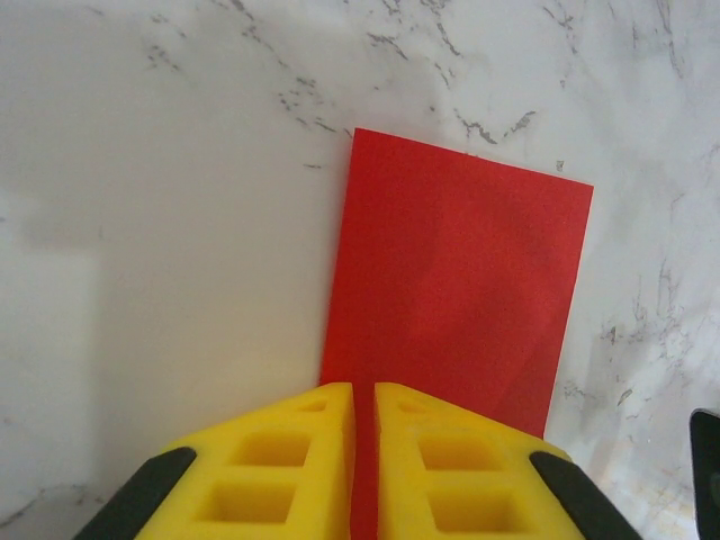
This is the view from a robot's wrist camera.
Operator: Which lies at a shorter distance from the camera: the spot at (x=65, y=167) or the spot at (x=633, y=254)?
Robot: the spot at (x=65, y=167)
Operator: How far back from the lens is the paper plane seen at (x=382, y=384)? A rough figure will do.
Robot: not in the image
Operator: Given 2.6 inches, is the paper seen at (x=461, y=271) nearer the camera than that?
Robot: nope
